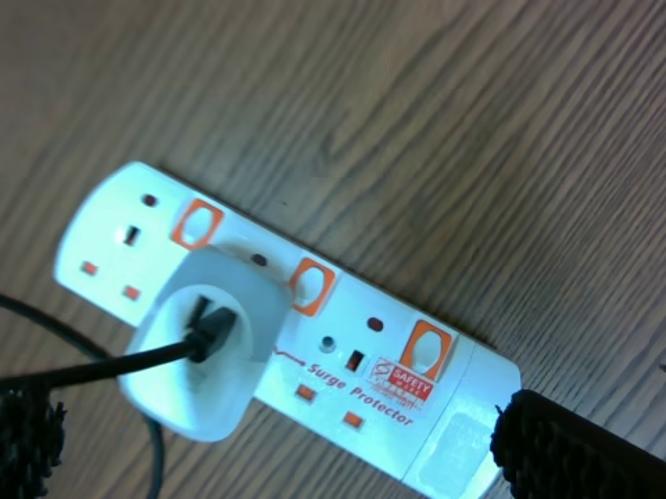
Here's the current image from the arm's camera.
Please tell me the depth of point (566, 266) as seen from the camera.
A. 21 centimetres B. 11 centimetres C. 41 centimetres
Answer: A
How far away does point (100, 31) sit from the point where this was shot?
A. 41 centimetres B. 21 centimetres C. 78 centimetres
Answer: B
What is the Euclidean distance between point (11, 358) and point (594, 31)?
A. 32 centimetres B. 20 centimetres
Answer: A
